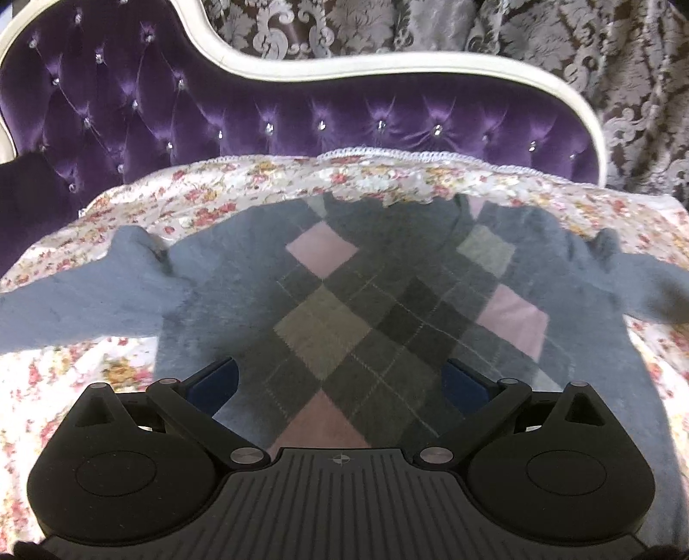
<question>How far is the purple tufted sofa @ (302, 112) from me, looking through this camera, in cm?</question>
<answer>Somewhere near 47.0 cm.</answer>
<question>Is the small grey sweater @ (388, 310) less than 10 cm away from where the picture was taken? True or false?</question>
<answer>False.</answer>
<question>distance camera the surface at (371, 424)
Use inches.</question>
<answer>It's roughly 6.5 in from the lens.</answer>
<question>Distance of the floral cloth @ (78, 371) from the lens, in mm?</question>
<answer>I'd say 188 mm.</answer>
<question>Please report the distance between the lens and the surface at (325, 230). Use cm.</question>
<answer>30.7 cm.</answer>
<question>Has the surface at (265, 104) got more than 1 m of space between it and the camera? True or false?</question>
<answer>False.</answer>
